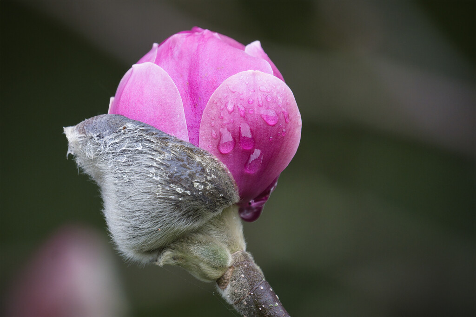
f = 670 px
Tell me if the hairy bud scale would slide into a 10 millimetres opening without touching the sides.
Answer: No.
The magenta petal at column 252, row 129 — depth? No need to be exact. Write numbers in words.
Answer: One hundred twenty-one millimetres.
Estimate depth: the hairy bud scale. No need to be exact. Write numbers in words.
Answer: One hundred twenty-two millimetres.
